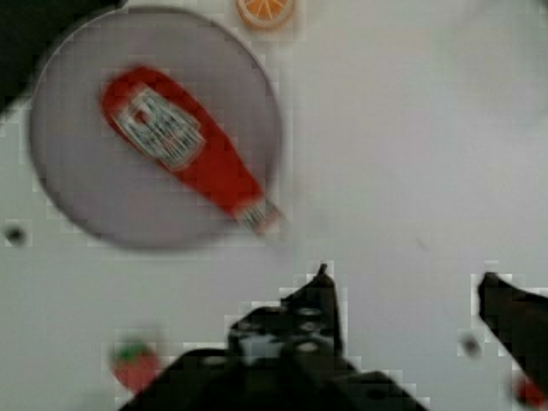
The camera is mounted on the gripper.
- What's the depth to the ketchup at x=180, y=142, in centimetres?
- 50.4 cm.
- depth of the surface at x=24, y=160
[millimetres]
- 544 mm.
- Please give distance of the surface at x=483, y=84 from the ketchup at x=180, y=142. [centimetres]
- 31.0 cm.
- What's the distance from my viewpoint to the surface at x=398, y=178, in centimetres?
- 53.2 cm.
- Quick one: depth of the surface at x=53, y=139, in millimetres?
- 538 mm.
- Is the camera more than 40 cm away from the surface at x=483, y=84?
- Yes.
